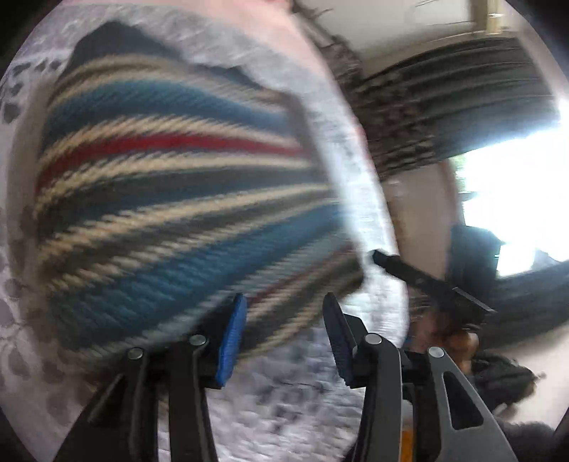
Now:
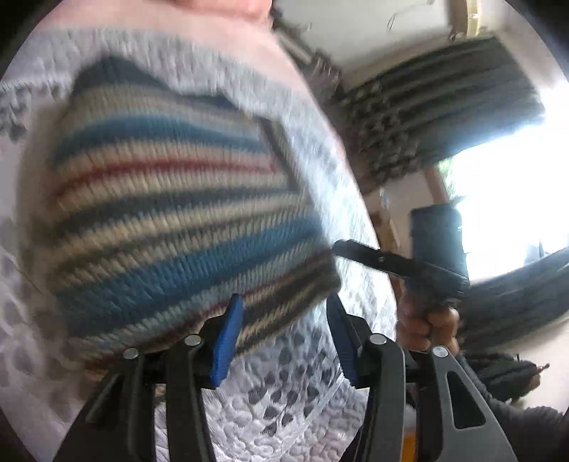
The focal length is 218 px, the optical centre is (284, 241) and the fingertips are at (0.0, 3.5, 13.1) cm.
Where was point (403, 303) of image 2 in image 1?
[427, 320]
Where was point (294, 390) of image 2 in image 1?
[303, 390]
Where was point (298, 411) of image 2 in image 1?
[305, 410]
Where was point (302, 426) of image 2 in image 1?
[308, 425]
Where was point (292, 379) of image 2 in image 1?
[301, 378]
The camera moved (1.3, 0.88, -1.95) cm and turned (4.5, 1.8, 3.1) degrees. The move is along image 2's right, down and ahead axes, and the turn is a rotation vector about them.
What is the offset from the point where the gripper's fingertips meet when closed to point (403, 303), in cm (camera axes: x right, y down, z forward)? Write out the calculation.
In image 1: (427, 320)
Lens distortion: too large to triangulate
Depth by eye: about 21.7 cm
Right of the camera: about 13.8 cm
Down from the camera: about 7.1 cm
From the fingertips = (right, down, depth) - fingertips = (13.8, 7.1, 21.7) - (0.0, 3.5, 13.1) = (13.8, 3.6, 8.6) cm
Would closing now pinch that exact spot? no
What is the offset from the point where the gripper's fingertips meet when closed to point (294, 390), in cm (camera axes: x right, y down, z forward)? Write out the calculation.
In image 1: (303, 390)
Lens distortion: large, but it mostly cancels out here
Without the rotation = (303, 390) rotated by (-4.5, -1.8, -3.1) degrees = (306, 415)
Disparity in y = 415 - 390 = 25 px
Pixels from centre = 415 - 241 = 174 px
Depth = (focal length * move down - pixels from centre * move ahead) / disparity = (218 * 0.88 - 174 * (-1.95)) / 25 = (191.84 - (-339.3)) / 25 = 531.14 / 25 = 21.2 cm
Right of the camera: about 1.2 cm
Down from the camera: about 17.5 cm
From the fingertips = (right, down, depth) - fingertips = (1.2, 17.5, 21.2) - (0.0, 3.5, 13.1) = (1.2, 14.0, 8.1) cm
Would closing now pinch that exact spot? no
